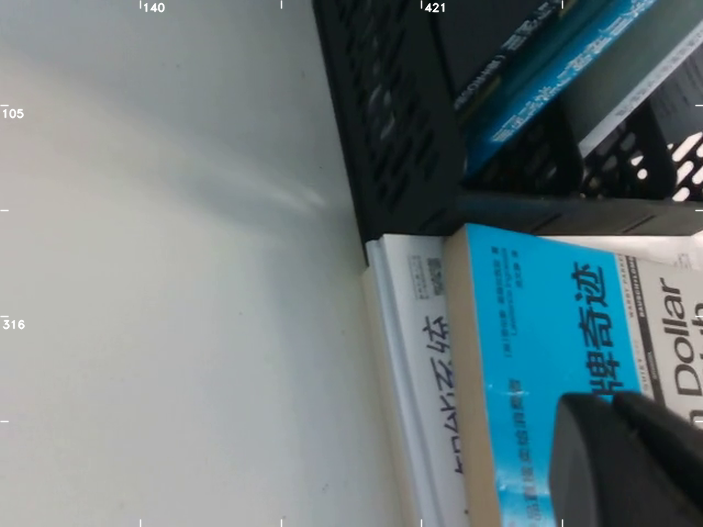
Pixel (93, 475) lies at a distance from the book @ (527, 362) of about 8.4 inches.
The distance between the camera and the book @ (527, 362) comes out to 13.4 inches.
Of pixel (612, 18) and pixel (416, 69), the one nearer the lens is pixel (612, 18).
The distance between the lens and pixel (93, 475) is 11.6 inches.
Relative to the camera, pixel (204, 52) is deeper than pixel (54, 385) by 5.0 inches.
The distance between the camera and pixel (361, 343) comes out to 15.2 inches.
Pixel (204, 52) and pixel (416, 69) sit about 5.8 inches from each other.
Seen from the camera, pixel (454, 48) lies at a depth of 13.4 inches.
